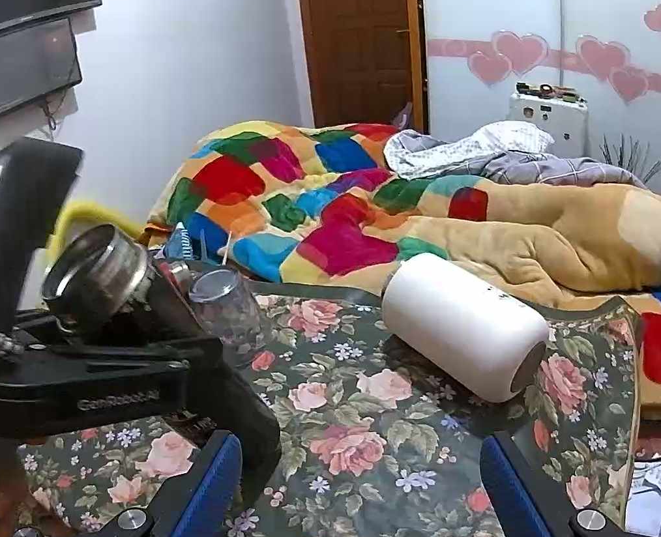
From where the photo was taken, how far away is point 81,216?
1.326 m

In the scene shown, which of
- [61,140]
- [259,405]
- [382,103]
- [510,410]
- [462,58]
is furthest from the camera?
[382,103]

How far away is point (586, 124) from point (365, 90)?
162.7cm

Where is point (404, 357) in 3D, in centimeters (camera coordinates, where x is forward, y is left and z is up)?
(36.7, -6.9, -8.3)

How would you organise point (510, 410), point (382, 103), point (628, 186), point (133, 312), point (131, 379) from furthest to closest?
point (382, 103) → point (628, 186) → point (510, 410) → point (133, 312) → point (131, 379)

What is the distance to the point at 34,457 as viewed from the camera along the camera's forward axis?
0.322 metres

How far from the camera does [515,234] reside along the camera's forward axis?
618mm

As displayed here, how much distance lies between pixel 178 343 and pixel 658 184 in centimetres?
231.1

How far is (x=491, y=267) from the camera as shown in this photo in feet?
2.078

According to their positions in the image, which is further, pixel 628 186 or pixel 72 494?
pixel 628 186

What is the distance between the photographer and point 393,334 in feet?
1.291

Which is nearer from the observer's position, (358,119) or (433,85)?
(433,85)

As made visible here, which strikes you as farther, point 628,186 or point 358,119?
point 358,119

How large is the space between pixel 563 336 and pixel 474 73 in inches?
74.08

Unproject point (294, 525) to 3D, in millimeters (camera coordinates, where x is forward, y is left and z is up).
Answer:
(246, 28, -182)

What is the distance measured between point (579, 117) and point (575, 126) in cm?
4.7

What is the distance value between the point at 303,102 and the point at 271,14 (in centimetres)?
77.2

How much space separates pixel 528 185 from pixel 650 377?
1.388 feet

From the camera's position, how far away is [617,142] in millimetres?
1626

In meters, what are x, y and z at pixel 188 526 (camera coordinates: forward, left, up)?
(0.067, 0.031, -0.052)

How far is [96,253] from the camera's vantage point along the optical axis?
0.537 feet

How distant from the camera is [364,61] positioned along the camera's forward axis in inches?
101.35

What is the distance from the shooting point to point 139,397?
0.136 m
